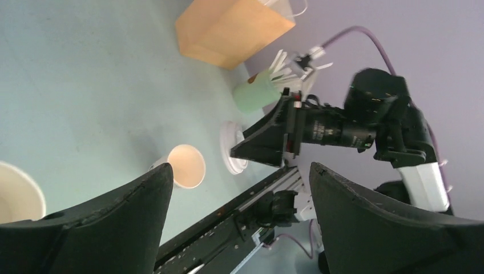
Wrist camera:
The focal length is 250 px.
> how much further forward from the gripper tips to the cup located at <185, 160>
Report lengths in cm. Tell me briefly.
Close to 21.9cm.
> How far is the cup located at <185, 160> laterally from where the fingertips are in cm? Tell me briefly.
That's 12.2cm to the left.
